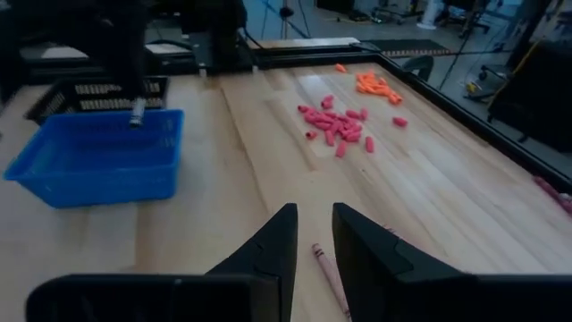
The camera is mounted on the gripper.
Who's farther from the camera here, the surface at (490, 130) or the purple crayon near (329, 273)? surface at (490, 130)
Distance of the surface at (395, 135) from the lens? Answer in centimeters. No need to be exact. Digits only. 47
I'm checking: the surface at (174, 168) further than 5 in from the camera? yes
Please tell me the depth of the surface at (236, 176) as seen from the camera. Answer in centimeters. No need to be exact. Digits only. 37
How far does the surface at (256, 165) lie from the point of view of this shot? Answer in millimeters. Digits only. 387
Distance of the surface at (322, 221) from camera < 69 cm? yes
